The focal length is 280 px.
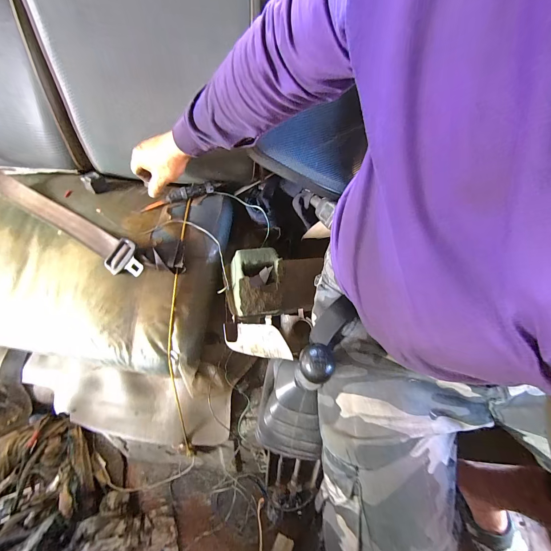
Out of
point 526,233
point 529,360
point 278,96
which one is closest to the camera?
point 526,233

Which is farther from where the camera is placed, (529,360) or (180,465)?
(180,465)

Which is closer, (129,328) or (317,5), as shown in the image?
(317,5)

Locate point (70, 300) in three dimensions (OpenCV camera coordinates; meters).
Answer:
(-0.386, 0.047, 0.507)

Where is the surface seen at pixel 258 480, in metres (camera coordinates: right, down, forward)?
(-0.043, 0.498, 0.676)

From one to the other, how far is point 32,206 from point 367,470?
751mm

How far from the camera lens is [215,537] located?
2.089ft

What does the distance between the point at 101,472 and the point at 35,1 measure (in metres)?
0.947

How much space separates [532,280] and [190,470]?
32.02 inches

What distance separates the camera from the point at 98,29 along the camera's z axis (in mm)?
443

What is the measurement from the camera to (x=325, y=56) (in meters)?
0.240

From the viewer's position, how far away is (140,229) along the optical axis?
555 millimetres

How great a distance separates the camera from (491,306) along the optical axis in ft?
0.726

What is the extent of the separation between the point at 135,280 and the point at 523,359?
540mm

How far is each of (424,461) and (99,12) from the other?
78.0cm

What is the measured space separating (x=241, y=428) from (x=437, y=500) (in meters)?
0.348

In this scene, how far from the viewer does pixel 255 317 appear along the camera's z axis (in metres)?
0.583

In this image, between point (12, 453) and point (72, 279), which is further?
point (12, 453)

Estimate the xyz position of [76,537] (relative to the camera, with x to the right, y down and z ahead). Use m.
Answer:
(-0.459, 0.604, 0.611)

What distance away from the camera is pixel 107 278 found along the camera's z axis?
1.666 ft

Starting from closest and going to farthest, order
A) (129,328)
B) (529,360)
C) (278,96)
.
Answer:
(529,360) → (278,96) → (129,328)

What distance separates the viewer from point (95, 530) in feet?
2.025

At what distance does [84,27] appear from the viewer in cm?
43.3
